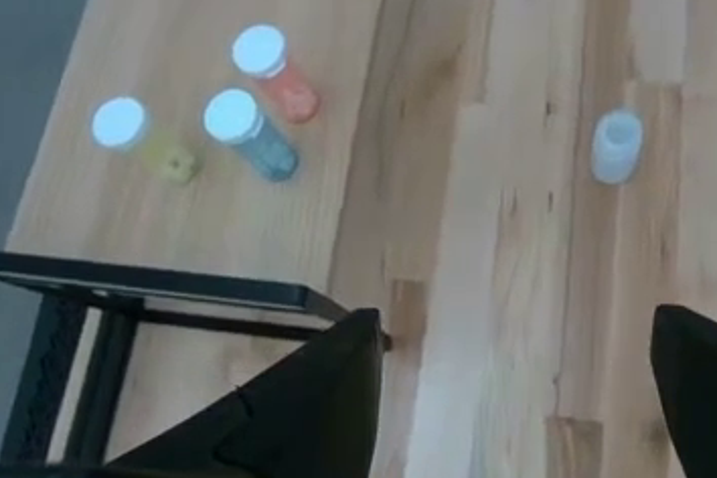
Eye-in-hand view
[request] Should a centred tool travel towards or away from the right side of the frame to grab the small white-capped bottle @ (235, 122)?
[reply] Away from
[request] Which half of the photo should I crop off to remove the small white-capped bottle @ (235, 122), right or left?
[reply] Left
